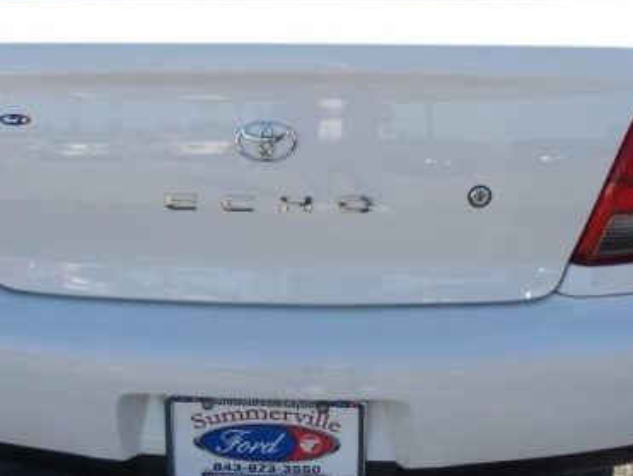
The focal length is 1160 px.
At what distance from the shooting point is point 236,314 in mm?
2211

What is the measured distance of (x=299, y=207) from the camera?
84.4 inches

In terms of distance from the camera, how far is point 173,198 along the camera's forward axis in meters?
2.16

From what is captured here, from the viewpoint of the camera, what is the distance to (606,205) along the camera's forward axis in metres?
2.19

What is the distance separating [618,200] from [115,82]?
0.97 meters

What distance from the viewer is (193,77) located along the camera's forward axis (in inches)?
82.6

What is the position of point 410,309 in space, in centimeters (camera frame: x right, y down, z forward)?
(18, 14, 221)

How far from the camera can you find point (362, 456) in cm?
225

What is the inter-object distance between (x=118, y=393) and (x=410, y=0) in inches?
39.5

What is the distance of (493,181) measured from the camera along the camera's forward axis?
7.02ft

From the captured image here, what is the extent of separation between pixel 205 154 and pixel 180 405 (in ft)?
1.60

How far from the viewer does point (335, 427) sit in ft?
7.31

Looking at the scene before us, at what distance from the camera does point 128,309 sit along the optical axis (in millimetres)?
2223

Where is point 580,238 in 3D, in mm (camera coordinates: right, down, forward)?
(501, -1, 2211)

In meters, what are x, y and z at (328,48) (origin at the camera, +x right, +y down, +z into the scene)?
(0.02, -0.35, 2.11)
